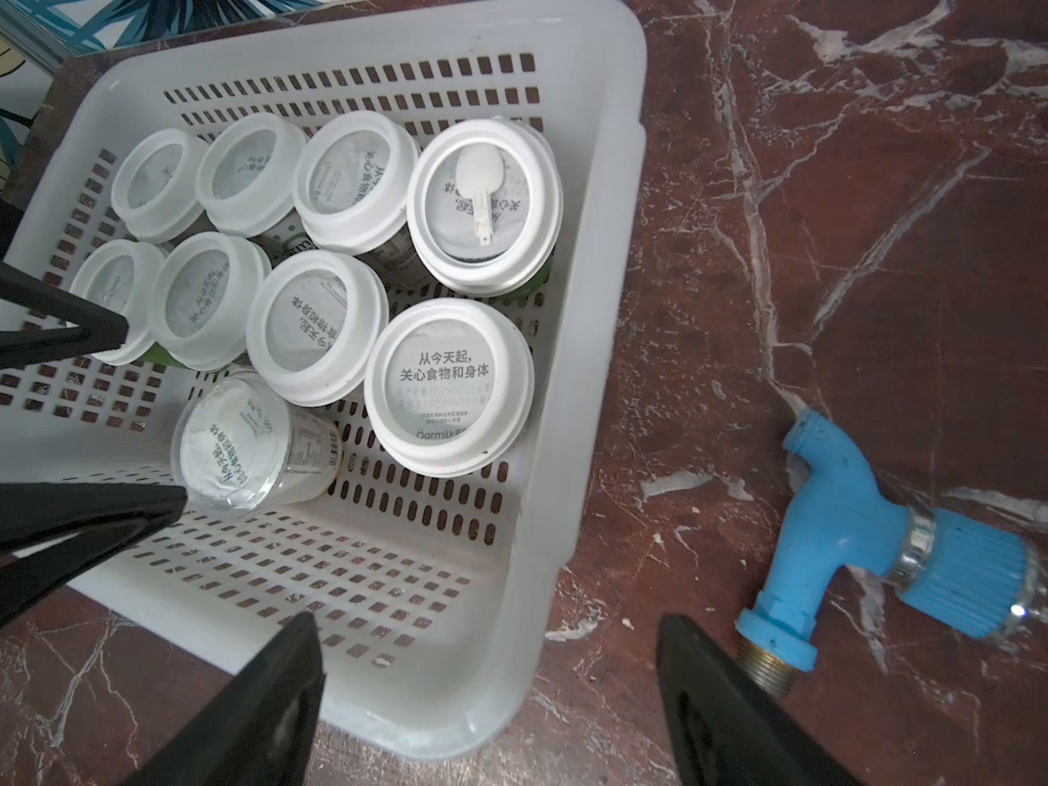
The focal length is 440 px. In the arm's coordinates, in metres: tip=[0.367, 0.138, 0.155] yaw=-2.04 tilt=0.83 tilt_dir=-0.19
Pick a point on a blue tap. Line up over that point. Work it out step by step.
Blue tap: at (840, 517)
Going straight down, the gripper lands at: (525, 614)
Offset right in the picture ≈ 0.113 m
Offset up in the picture ≈ 0.029 m
Picture right, in the arm's axes = (cos(yaw), sin(yaw)) = (cos(-2.04), sin(-2.04)) = (-0.452, -0.892)
Picture up, in the arm's axes = (-sin(yaw), cos(yaw)) = (0.892, -0.452)
Move = offset right × picture right + offset up × picture up = 0.113 × (-0.452, -0.892) + 0.029 × (0.892, -0.452) = (-0.025, -0.114) m
Target = tip + move = (0.367, 0.138) + (-0.025, -0.114) = (0.342, 0.024) m
Length of the move = √((-0.025)² + (-0.114)²) = 0.117 m
Lined up before the move (within 0.02 m)? 0.117 ≥ 0.02, so no
